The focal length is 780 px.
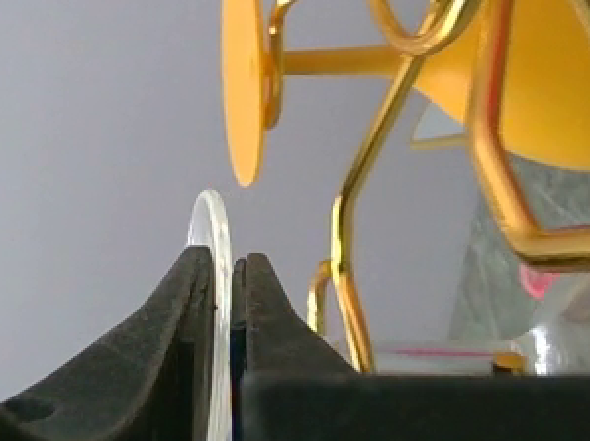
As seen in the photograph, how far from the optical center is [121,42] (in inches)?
25.27

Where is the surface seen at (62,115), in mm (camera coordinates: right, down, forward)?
(-205, -92, 672)

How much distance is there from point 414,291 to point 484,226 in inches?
4.79

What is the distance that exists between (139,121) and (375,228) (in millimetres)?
277

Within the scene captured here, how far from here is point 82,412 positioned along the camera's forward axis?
7.5cm

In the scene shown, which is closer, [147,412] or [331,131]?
[147,412]

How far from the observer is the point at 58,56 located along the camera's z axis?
0.64 meters

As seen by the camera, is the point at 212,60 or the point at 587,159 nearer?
the point at 587,159

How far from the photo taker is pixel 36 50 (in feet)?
2.07

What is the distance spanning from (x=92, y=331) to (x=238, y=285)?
744mm

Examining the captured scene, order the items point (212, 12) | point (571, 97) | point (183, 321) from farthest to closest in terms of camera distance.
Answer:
1. point (212, 12)
2. point (571, 97)
3. point (183, 321)

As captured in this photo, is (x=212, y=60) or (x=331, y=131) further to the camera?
(x=331, y=131)

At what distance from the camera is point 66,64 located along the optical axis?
0.64m

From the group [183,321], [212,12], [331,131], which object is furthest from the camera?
[331,131]

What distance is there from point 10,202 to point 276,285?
0.65 meters

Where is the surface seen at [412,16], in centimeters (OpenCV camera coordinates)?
(10.4, -18.1, 68.5)

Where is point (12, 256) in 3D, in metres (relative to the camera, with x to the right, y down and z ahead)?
(-0.275, 0.035, 0.750)

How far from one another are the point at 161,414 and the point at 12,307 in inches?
30.07

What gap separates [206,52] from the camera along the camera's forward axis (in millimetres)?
665

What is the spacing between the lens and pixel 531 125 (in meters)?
0.22

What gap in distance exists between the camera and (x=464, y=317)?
893 mm

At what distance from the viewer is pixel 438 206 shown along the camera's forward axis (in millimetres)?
820
